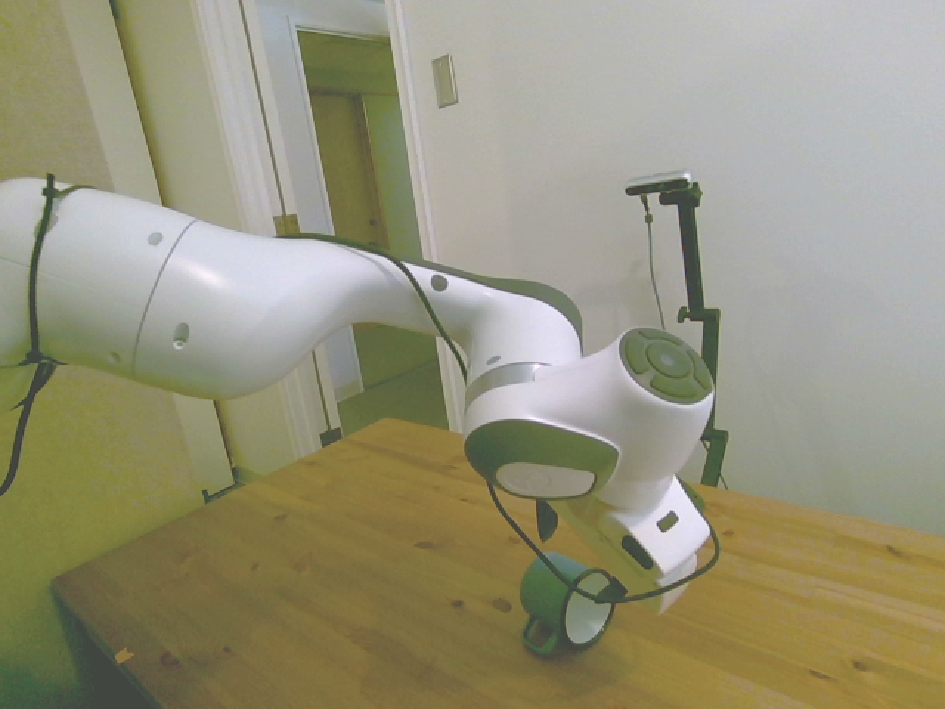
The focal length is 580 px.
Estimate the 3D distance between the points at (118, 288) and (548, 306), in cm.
30.0
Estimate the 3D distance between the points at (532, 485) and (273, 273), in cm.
23.0
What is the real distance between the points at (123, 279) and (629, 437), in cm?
32.5
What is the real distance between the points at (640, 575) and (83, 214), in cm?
49.3
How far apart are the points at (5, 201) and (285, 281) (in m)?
0.147
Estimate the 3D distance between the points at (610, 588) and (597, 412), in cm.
27.7
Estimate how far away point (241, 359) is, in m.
0.343
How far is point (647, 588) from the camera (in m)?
0.512
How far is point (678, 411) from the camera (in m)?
0.383
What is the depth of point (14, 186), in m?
0.319
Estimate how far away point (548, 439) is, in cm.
39.6
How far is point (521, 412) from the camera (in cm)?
40.2
